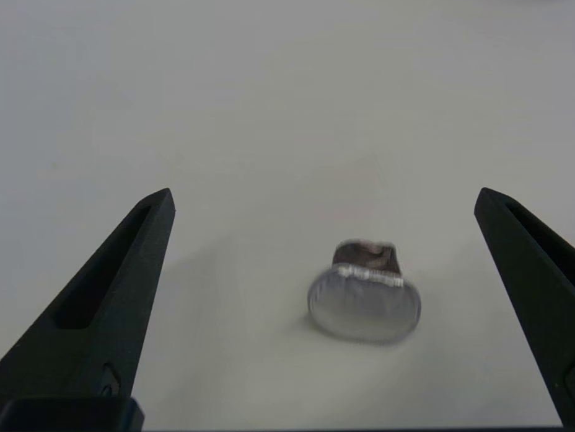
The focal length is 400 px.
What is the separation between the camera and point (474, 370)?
0.135 meters

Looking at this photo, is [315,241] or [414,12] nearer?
[315,241]

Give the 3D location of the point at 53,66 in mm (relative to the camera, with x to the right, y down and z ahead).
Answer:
(-121, -77, 209)

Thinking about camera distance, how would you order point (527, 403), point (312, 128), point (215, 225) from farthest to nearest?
point (312, 128) > point (215, 225) > point (527, 403)

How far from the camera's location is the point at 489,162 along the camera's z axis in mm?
176

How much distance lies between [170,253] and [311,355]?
2.66 inches

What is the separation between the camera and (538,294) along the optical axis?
8.7 cm

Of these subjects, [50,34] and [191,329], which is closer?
[191,329]

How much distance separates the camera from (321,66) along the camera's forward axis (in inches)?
8.12

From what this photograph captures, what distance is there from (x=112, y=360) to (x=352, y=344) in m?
0.087

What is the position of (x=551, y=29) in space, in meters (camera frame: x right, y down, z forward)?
(0.148, -0.104, 0.217)

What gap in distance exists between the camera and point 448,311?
14.5cm

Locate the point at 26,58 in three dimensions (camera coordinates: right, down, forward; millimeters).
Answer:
(-137, -83, 213)

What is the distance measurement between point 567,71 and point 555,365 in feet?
0.602

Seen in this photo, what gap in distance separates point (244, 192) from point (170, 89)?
7.3 centimetres

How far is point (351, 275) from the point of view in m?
0.123

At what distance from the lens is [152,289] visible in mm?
100

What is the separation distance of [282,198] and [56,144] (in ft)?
0.354

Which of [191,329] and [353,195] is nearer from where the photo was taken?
[191,329]

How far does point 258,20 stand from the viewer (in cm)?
22.4

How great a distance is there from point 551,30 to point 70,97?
25.8 centimetres

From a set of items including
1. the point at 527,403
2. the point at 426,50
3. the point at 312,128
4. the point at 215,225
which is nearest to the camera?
the point at 527,403

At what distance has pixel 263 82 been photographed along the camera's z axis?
20.2 cm
